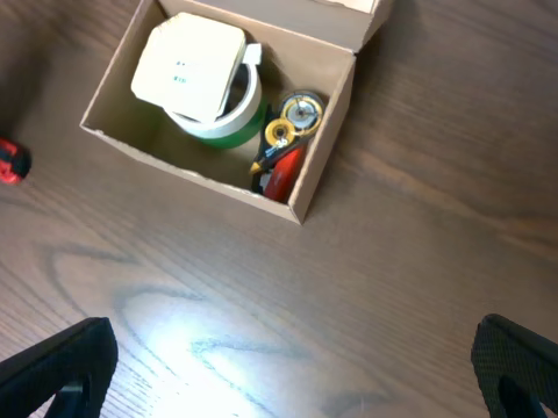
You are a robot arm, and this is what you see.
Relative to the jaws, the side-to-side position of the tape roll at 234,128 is 54 millimeters left.
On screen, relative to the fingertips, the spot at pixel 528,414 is lower.
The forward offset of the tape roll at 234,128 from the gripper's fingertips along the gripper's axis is 266 millimeters.
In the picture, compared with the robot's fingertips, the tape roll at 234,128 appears higher.
